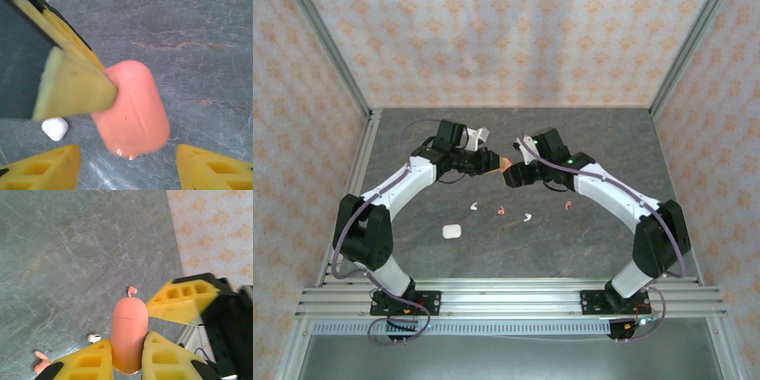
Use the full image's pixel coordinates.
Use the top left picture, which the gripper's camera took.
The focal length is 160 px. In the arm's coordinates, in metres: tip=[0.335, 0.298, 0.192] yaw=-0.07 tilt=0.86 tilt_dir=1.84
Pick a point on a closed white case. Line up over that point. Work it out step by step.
Closed white case: at (55, 128)
Spot straight below the gripper: (128, 151)
Error right in the image ≈ -0.216 m
Error up in the image ≈ 0.039 m
Image right, in the arm's axes = (cos(yaw), sin(yaw)) = (cos(-0.07), sin(-0.07)) = (0.998, -0.070)
Image up, in the arm's axes = (-sin(yaw), cos(yaw)) = (0.070, 0.998)
Move = error right · image right + error up · image up = -0.216 · (0.998, -0.070) + 0.039 · (0.070, 0.998) = (-0.213, 0.054) m
Target = tip + move = (0.335, 0.298) + (-0.213, 0.054) = (0.122, 0.352) m
Length of the move = √((-0.213)² + 0.054²) = 0.220 m
Lined up before the move (within 0.02 m)? 0.220 ≥ 0.02, so no
